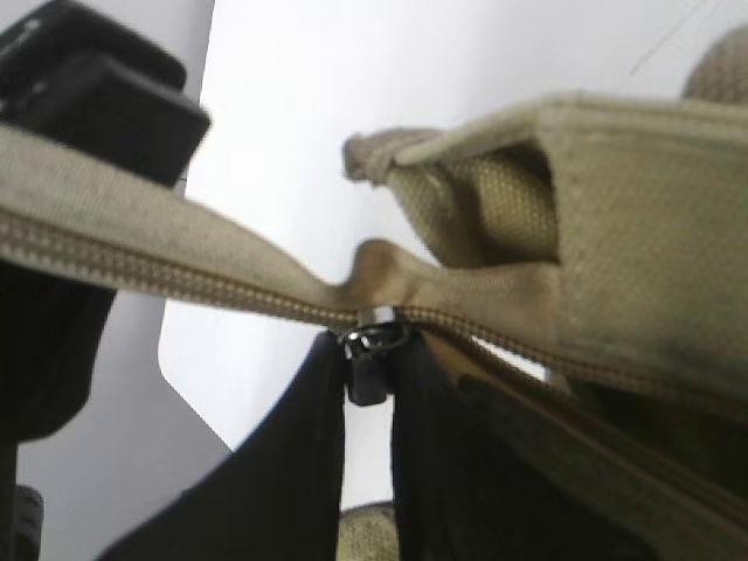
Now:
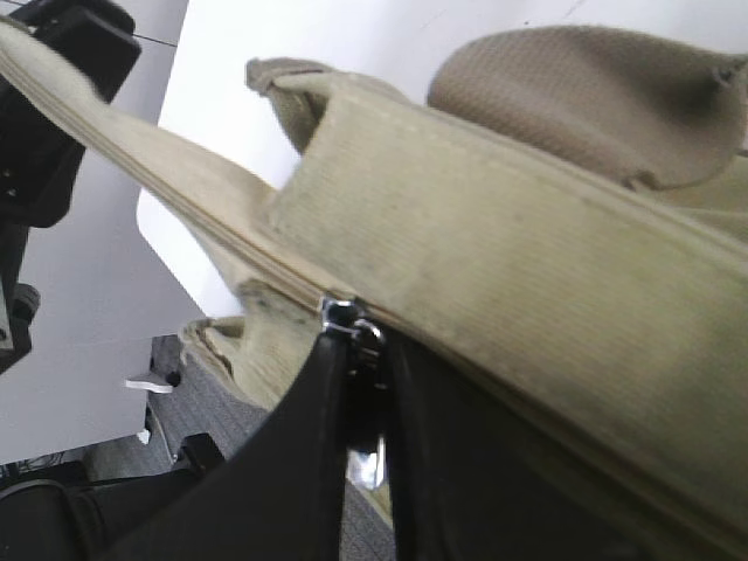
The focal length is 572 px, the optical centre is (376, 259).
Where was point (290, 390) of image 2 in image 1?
on the gripper
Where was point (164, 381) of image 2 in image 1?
hidden
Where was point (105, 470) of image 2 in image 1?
out of view
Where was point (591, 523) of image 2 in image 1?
on the gripper
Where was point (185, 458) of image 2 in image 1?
out of view
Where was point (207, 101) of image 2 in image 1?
[227, 210]
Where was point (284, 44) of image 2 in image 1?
[309, 140]
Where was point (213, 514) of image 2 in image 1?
on the gripper
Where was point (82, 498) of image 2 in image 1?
out of view
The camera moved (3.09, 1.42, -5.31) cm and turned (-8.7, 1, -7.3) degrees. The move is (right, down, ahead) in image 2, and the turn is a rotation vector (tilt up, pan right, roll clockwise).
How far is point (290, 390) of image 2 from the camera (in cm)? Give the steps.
Same point in image 1: it moves with the camera, so can't triangulate
Estimated depth ≈ 9.5 cm
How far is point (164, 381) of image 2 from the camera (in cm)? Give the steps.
Same point in image 1: hidden, so can't triangulate
Estimated depth ≈ 224.8 cm
